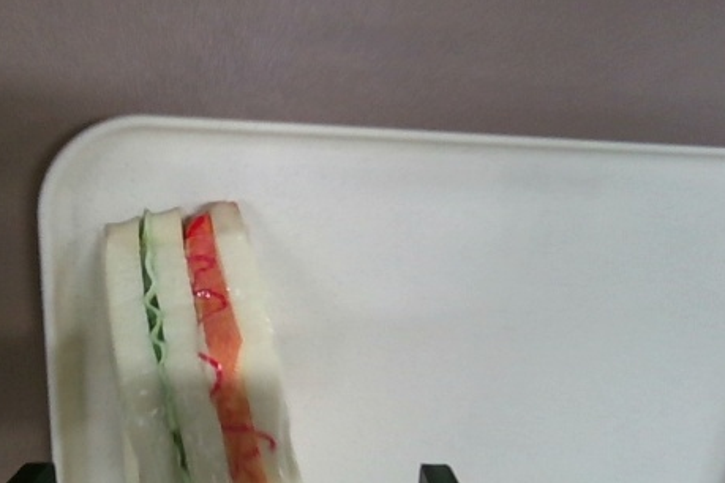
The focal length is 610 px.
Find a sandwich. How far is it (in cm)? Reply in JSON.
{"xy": [202, 428], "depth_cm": 17.6}
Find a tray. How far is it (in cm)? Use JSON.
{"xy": [522, 348], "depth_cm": 29.1}
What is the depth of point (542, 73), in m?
0.250
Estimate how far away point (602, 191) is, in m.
0.276
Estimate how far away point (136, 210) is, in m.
0.218
